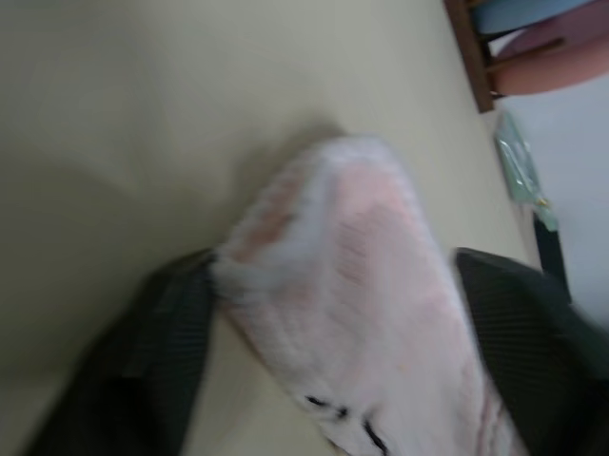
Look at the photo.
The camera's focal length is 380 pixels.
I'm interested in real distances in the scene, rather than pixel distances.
Point (95,179) from point (331,412), distance? Answer: 8.7 cm
Estimate how far from the lens point (331,412) is. Answer: 10.9 cm
Distance of point (365,394) from the lens? Answer: 12.1 cm
Along the viewing direction, how far away is point (324,437)? Answer: 11.2 cm
Between point (477,57) and point (95,179), what's closest to the camera? Answer: point (95,179)
What depth does the camera see point (376,435) at? Answer: 12.3 cm
Depth of point (110,17) from the viewer? Answer: 8.0 cm
